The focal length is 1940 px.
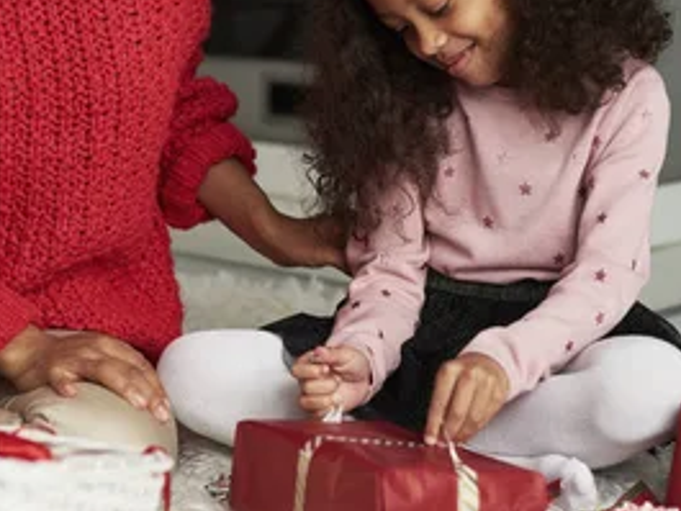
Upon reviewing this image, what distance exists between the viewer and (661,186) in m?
3.19

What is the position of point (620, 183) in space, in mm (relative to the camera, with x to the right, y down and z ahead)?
(263, -68, 1839)

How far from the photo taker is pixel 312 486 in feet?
5.24

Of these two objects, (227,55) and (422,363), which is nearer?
(422,363)

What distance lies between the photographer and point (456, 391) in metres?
1.67

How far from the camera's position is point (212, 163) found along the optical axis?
2.04 m

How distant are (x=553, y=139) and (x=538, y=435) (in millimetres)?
288

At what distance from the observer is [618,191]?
1.84 meters

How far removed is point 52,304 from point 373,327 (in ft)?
1.05

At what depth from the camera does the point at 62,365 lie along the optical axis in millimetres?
1770

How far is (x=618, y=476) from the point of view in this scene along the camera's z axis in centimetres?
186

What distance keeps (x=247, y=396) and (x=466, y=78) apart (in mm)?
374

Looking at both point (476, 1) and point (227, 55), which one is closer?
point (476, 1)

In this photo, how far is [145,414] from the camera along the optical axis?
5.91 ft

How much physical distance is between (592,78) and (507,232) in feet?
0.60

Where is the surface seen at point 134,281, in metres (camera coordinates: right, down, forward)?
(-0.21, 0.03, 2.00)

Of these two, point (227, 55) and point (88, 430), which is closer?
point (88, 430)

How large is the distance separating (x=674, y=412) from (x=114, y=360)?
0.51 meters

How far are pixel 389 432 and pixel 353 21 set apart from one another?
17.9 inches

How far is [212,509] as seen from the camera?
69.0 inches

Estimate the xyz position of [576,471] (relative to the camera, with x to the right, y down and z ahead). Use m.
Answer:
(0.21, 0.19, 1.76)

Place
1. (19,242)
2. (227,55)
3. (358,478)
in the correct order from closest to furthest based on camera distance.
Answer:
1. (358,478)
2. (19,242)
3. (227,55)

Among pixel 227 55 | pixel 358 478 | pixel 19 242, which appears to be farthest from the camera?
pixel 227 55
